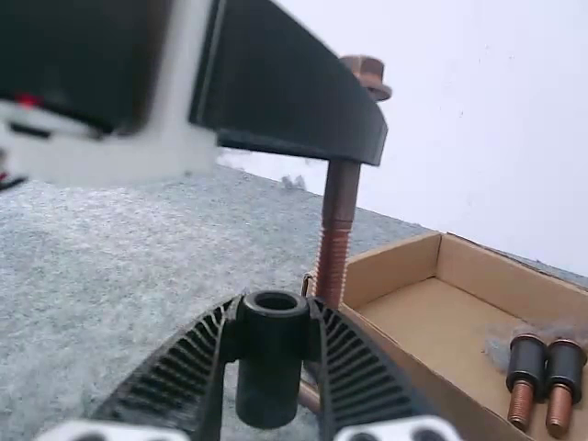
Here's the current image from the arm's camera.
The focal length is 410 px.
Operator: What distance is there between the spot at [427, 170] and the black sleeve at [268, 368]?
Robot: 37.2 centimeters
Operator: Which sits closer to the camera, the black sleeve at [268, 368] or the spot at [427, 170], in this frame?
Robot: the black sleeve at [268, 368]
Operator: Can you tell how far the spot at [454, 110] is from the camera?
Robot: 41.4 centimeters
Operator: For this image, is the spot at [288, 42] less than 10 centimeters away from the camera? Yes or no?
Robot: yes
